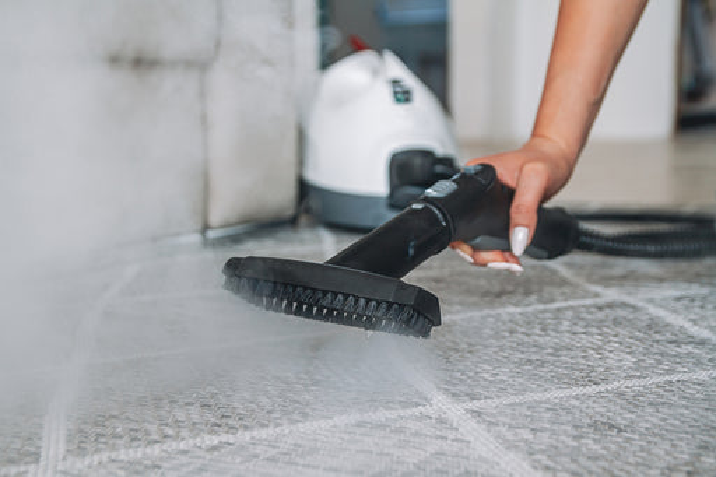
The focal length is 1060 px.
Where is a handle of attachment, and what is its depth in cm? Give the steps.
Position in the image: (491, 214)
Endpoints: (428, 189), (575, 245)
Span in the image = sqrt((575 - 428)**2 + (245 - 189)**2) = 157 px
Actual span ~ 17.0 cm
Distance from the camera = focal length * actual span / span in the image = 1060 * 17.0 / 157 = 114.8 cm
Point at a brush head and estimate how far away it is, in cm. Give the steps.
Position in the image: (333, 295)
Endpoints: (224, 273), (439, 315)
Span in the image = sqrt((439 - 224)**2 + (315 - 273)**2) = 219 px
Actual span ~ 19.4 cm
Distance from the camera = focal length * actual span / span in the image = 1060 * 19.4 / 219 = 93.9 cm
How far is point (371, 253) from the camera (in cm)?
99.8
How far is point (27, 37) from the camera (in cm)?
125.7
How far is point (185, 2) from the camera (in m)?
1.481
